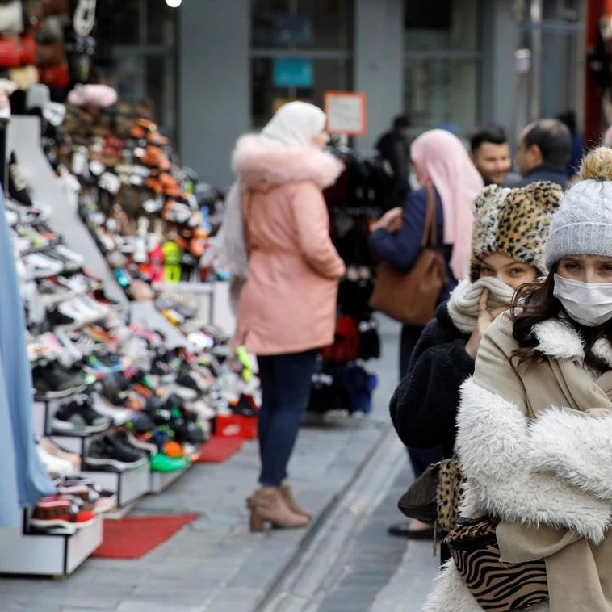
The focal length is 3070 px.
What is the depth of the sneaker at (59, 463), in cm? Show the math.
Edges: (40, 445), (62, 478)
Real size across the view ≈ 17.5 cm
Size in the image = sqrt((62 - 40)^2 + (478 - 445)^2) = 40 px
Distance = focal length * real size / size in the image = 3070 * 17.5 / 40 = 1343.1 cm
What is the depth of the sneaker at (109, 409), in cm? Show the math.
Edges: (90, 395), (133, 417)
Real size across the view ≈ 24.5 cm
Size in the image = sqrt((133 - 90)^2 + (417 - 395)^2) = 48 px
Distance = focal length * real size / size in the image = 3070 * 24.5 / 48 = 1567.0 cm
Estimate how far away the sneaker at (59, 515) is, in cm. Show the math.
Edges: (31, 517), (96, 513)
Real size across the view ≈ 28.1 cm
Size in the image = sqrt((96 - 31)^2 + (517 - 513)^2) = 65 px
Distance = focal length * real size / size in the image = 3070 * 28.1 / 65 = 1327.2 cm
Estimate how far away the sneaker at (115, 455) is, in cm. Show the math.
Edges: (85, 457), (147, 459)
Real size across the view ≈ 31.7 cm
Size in the image = sqrt((147 - 85)^2 + (459 - 457)^2) = 62 px
Distance = focal length * real size / size in the image = 3070 * 31.7 / 62 = 1569.7 cm
